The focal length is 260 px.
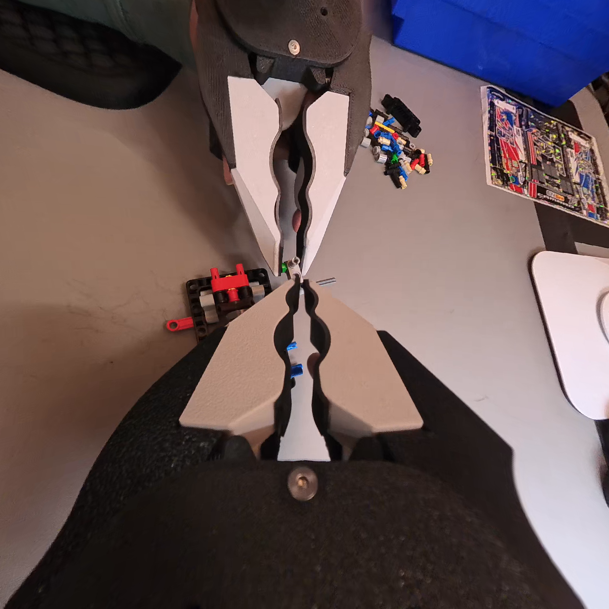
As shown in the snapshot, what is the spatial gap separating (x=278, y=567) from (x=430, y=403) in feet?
0.164

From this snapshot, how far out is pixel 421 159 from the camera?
0.268 metres

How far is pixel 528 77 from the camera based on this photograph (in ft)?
1.102

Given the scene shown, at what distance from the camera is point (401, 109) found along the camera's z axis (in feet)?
0.907

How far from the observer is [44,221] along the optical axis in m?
0.171

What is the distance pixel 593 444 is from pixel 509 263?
17.8 centimetres

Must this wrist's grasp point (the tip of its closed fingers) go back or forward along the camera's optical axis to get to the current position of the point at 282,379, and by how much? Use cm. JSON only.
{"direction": "back", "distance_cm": 7.7}

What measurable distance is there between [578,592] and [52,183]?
1.586 ft

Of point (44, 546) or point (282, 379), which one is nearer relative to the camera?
point (282, 379)

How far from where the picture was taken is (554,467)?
0.213 m

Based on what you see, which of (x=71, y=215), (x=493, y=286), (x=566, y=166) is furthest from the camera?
(x=566, y=166)

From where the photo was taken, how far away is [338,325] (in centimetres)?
9.8

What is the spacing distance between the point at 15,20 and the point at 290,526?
0.348 metres

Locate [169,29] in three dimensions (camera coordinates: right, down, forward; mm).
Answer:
(-95, -194, 180)

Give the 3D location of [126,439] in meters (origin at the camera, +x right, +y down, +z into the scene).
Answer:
(-0.042, 0.032, 0.061)

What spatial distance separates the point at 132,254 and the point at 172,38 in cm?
16.0

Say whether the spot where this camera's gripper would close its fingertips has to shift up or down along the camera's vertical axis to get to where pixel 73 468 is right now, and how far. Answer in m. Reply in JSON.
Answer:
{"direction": "down", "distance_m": 0.105}

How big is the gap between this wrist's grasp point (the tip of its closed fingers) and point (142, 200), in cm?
14.2

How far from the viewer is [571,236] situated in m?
0.301

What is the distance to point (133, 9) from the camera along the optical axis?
0.585ft

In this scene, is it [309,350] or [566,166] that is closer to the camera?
[309,350]

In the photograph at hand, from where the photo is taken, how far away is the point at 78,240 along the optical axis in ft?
0.568

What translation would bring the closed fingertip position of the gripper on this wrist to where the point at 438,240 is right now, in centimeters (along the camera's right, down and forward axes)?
(13.1, -4.8, 9.8)

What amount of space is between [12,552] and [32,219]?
0.189m

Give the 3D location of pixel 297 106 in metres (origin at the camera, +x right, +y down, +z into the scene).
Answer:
(-0.005, -0.120, 0.155)

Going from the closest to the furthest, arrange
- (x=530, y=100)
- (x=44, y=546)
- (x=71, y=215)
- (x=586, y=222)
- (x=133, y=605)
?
(x=133, y=605) → (x=44, y=546) → (x=71, y=215) → (x=586, y=222) → (x=530, y=100)

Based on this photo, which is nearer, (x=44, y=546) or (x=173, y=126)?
(x=44, y=546)
